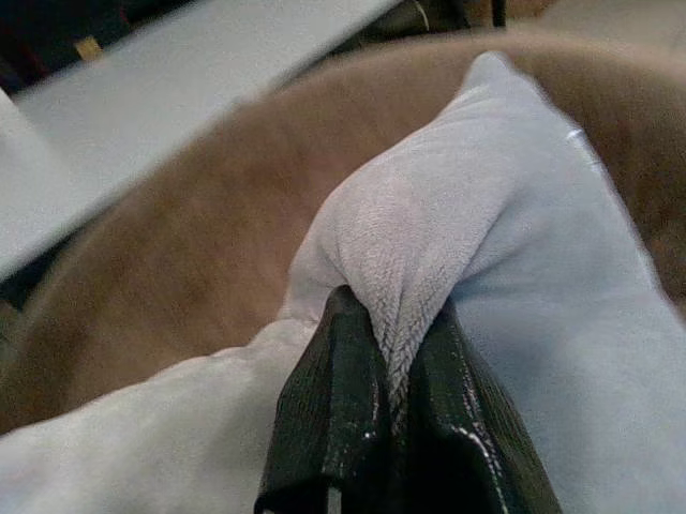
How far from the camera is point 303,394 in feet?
0.213

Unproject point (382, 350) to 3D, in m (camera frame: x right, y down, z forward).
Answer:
(0.006, 0.015, 0.071)

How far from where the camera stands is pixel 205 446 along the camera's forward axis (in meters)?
0.107

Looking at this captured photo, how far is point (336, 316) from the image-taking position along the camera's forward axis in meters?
0.074

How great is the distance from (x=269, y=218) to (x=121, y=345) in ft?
0.554

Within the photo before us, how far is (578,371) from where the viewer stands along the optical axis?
10.6 cm

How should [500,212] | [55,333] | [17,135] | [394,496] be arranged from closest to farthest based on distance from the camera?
[394,496] < [500,212] < [55,333] < [17,135]

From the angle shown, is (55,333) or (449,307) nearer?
(449,307)

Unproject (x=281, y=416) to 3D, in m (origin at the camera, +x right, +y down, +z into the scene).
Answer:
(-0.010, 0.023, 0.064)

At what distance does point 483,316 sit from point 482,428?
0.048 metres

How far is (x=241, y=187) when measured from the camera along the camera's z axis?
16.92 inches

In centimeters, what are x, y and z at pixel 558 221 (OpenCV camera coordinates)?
(5.5, -0.9, 11.3)

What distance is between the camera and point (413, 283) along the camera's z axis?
76 millimetres

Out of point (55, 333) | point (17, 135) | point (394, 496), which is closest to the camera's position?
point (394, 496)

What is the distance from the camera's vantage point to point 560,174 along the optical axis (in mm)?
122

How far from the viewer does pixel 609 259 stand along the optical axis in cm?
12.0

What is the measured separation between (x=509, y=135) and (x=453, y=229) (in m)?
0.058

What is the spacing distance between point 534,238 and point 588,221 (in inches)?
0.93

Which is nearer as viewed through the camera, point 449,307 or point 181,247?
point 449,307

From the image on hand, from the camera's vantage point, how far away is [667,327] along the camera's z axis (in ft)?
0.377

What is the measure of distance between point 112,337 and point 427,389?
35.5 cm
